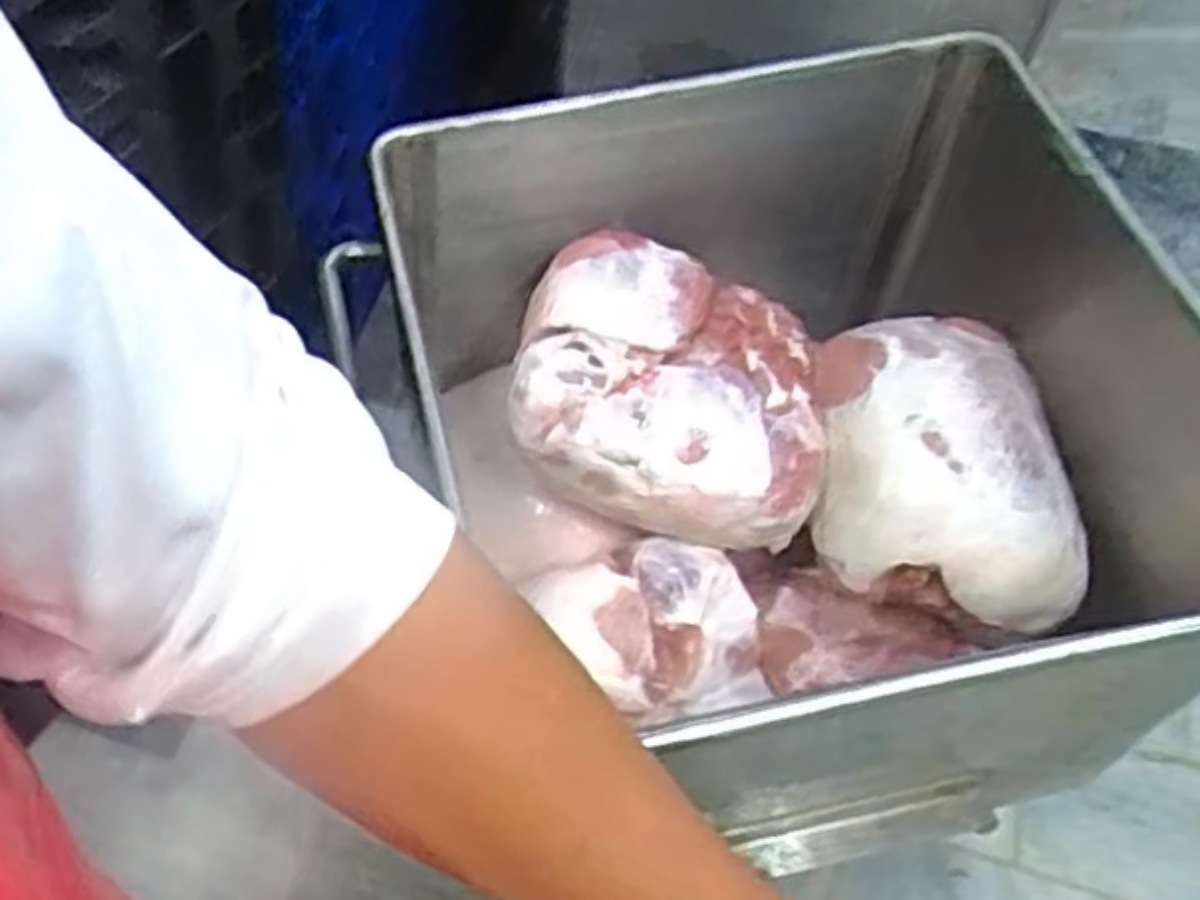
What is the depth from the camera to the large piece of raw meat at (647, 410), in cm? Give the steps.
Edges: (665, 245), (665, 536)
Real span across the line of sight ≈ 29.2 cm
Span in the image = 536 − 245 = 291 px
Focal length ≈ 1160 px
Depth = focal length × real span ÷ span in the image = 1160 × 29.2 ÷ 291 = 116.4 cm
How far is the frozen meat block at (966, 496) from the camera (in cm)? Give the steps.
Edges: (956, 316), (958, 615)
Real span across the line of sight ≈ 29.0 cm
Span in the image = √((958 − 956)² + (615 − 316)²) = 299 px
Depth = focal length × real span ÷ span in the image = 1160 × 29.0 ÷ 299 = 112.5 cm
